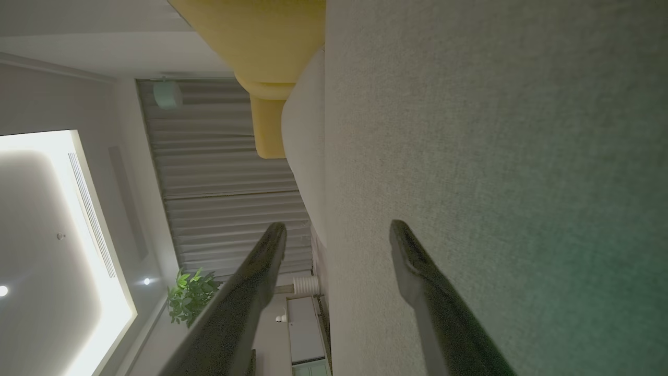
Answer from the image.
Estimate depth: the point at column 159, row 297. Give it in m. Round it. Format: JSON
Answer: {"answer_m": 3.7}
The point at column 444, row 230 closer than the point at column 238, row 58? Format: JSON
Answer: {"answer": true}
When you look at this picture and think about how far things are from the camera, which would you say is nearer, the point at column 443, row 226 or the point at column 155, row 307? Format: JSON
Answer: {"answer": "point at column 443, row 226"}
How far does the point at column 443, row 226 sit from the point at column 238, row 58 in m? Round it. Format: JSON
Answer: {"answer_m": 1.0}
the depth at the point at column 112, row 324 in m? Round it. Format: JSON
Answer: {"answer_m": 2.7}
Quick one: depth of the point at column 170, row 95 in m? Round it. Format: JSON
Answer: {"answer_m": 2.8}
In three-dimensional space, how far apart are the point at column 112, row 324 and the point at column 444, row 230 in m? Round it. Format: JSON
Answer: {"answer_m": 3.8}
